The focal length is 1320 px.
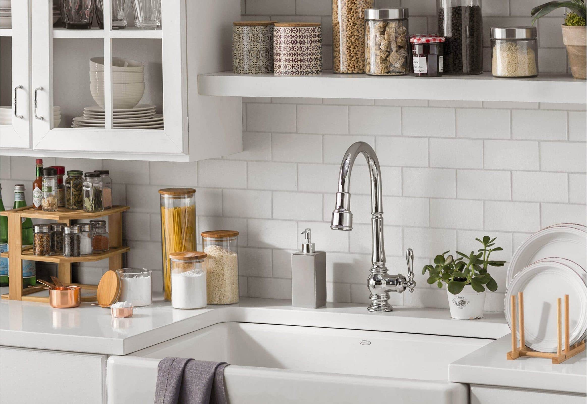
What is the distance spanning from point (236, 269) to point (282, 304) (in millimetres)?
170

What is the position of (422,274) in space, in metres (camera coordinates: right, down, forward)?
(0.36, 0.20, 3.69)

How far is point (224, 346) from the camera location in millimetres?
3756

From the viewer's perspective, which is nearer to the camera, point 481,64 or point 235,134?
point 481,64

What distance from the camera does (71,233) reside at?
388 centimetres

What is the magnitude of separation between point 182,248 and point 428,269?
0.78 meters

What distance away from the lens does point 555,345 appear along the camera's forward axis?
118 inches

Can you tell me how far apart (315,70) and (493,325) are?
32.0 inches

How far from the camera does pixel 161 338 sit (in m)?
3.39

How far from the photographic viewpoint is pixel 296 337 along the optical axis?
3681mm

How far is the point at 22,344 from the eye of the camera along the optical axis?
11.0 ft

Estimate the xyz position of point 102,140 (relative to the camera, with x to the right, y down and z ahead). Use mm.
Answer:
(-516, -167, 3562)

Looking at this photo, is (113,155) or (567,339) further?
(113,155)

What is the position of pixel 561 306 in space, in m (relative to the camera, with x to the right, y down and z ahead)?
(0.60, 0.24, 2.97)

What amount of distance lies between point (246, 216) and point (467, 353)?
898 mm

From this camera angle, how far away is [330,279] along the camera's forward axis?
12.8 ft

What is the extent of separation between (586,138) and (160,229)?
1.43m

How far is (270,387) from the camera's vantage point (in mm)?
2888

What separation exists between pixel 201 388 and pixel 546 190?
1.12 metres

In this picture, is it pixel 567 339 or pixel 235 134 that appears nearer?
pixel 567 339

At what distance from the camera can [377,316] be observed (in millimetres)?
3597
